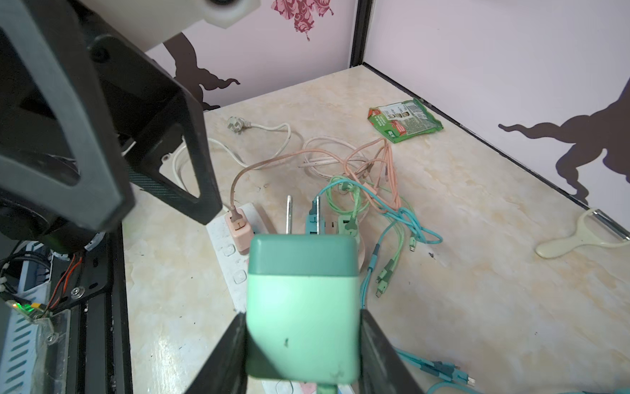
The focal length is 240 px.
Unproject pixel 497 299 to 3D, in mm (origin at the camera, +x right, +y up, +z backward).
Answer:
(245, -128, -344)

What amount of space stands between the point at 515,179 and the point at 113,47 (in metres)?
0.60

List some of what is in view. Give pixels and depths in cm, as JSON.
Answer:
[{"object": "pink adapter", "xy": [239, 230], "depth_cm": 30.1}]

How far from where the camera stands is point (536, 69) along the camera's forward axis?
46.0cm

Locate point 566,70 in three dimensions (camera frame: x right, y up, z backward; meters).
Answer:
(0.432, 0.204, -0.431)

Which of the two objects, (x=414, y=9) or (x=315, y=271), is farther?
(x=414, y=9)

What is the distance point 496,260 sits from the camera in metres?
0.38

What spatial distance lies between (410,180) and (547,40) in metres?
0.32

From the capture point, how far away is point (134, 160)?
14.8cm

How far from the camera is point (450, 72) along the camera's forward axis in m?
0.58

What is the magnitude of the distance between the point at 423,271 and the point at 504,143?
0.38 m

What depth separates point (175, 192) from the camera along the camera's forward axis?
14.3cm

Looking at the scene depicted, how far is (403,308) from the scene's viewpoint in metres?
0.33

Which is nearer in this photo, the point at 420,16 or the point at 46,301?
the point at 46,301

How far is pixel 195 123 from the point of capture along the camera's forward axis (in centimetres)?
14.6

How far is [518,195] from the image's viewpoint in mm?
454

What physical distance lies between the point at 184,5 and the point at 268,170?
359 mm

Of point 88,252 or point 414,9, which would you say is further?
point 414,9
